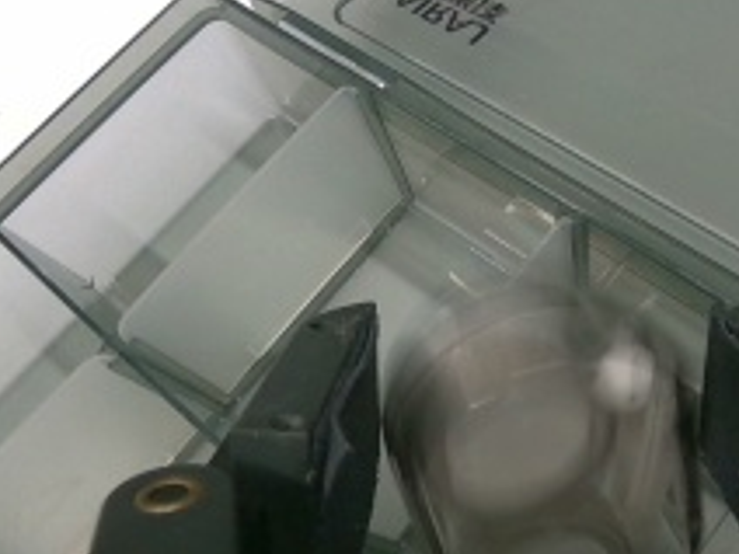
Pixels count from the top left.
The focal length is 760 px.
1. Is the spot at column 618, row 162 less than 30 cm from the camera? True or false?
true
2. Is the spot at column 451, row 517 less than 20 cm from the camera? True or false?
true
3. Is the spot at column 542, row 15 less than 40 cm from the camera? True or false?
true
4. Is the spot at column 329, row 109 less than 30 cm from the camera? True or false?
true
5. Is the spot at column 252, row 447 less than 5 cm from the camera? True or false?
false
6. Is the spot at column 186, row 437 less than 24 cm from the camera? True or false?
true
